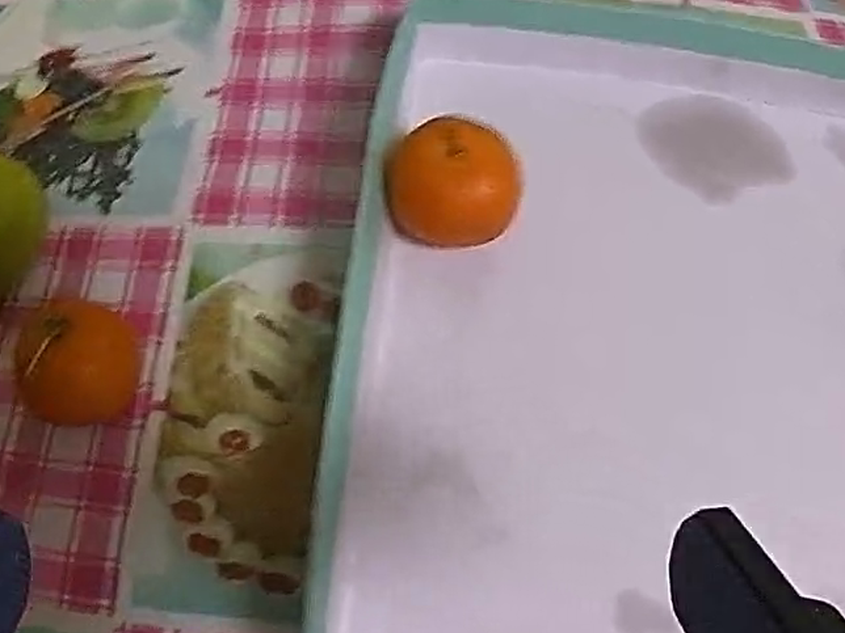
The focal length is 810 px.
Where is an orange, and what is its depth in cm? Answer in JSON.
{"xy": [453, 178], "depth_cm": 21.8}
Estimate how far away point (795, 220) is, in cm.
24.3
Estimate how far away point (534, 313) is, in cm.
22.9
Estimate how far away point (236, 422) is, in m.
0.220
